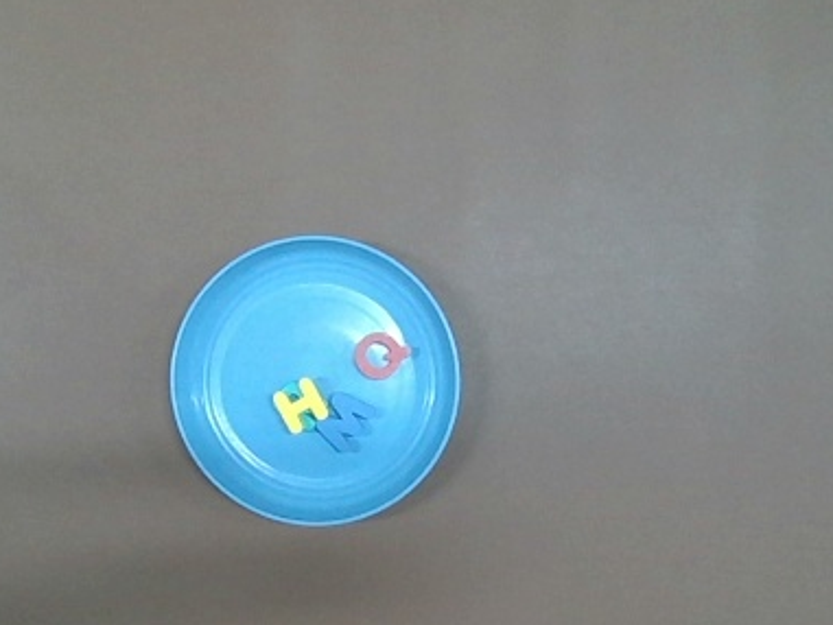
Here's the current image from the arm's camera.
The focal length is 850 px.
Input: I'd like the distance from the camera to the blue plate.
Output: 590 mm
Input: Ignore everything else; how wide is the blue plate?
Output: 198 mm
